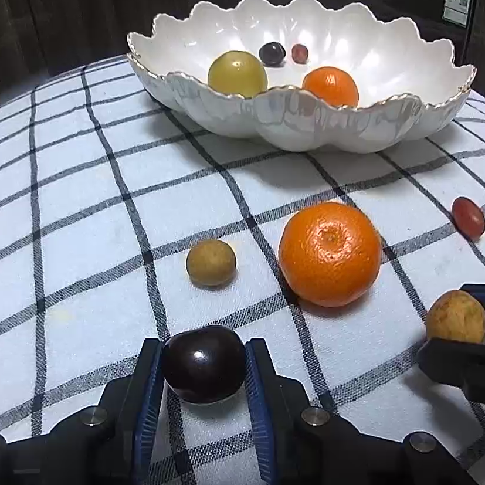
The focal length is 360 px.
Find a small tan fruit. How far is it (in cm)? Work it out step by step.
Pixel: (210, 263)
Endpoints: (185, 263), (237, 263)
Size in pixels = 237 - 185 = 52 px
Physical size ~ 2.4 cm
Depth = focal length * physical size / size in pixels = 360 * 2.4 / 52 = 16.6 cm
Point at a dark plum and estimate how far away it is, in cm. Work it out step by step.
Pixel: (204, 364)
Endpoints: (196, 329), (213, 403)
Size in pixels = sqrt((213 - 196)**2 + (403 - 329)**2) = 76 px
Physical size ~ 2.5 cm
Depth = focal length * physical size / size in pixels = 360 * 2.5 / 76 = 11.8 cm
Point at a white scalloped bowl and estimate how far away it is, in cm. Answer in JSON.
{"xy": [301, 122], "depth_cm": 18.0}
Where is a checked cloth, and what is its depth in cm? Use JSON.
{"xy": [67, 186], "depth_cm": 23.4}
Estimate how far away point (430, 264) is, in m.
0.168
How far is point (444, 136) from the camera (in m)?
0.245
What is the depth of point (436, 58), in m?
0.240
